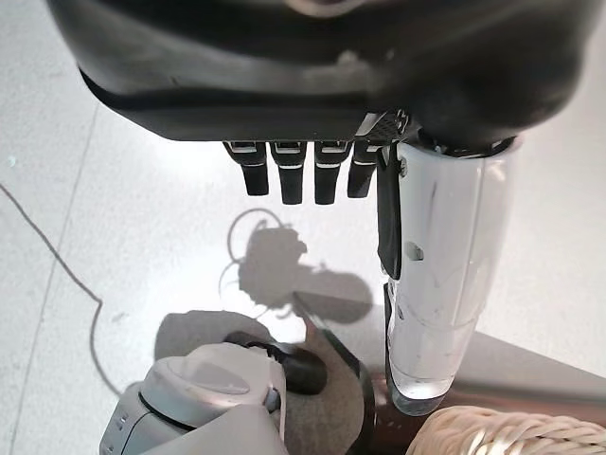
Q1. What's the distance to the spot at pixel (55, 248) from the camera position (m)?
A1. 0.466 meters

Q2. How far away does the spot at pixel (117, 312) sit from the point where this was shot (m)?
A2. 0.462 meters

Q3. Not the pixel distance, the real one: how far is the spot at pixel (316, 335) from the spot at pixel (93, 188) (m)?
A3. 0.429 meters

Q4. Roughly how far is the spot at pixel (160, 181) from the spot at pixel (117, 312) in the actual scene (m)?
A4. 0.211 meters

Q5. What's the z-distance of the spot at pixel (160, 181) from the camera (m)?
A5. 0.503 meters

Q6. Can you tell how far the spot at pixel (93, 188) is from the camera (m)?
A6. 0.488 meters

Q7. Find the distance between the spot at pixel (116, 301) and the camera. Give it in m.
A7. 0.464 meters

